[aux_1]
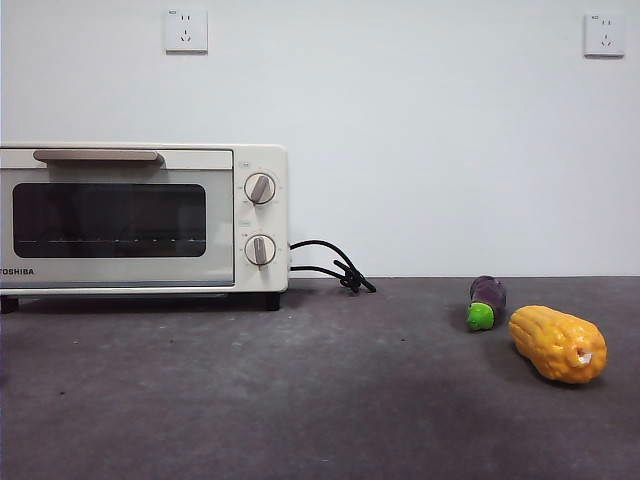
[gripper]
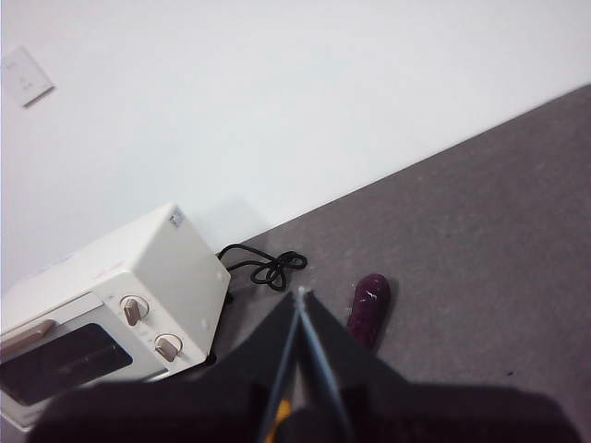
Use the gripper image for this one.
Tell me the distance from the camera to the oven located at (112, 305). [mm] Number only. 546
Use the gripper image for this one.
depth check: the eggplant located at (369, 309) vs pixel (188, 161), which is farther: pixel (188, 161)
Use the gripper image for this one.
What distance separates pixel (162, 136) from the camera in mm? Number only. 835
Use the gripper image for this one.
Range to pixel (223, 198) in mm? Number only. 901
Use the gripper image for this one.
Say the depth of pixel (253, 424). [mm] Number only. 61
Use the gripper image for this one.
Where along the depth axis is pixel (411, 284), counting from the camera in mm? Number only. 557
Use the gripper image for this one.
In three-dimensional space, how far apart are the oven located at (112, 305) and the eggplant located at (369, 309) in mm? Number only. 333
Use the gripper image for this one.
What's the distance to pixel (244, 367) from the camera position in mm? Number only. 83
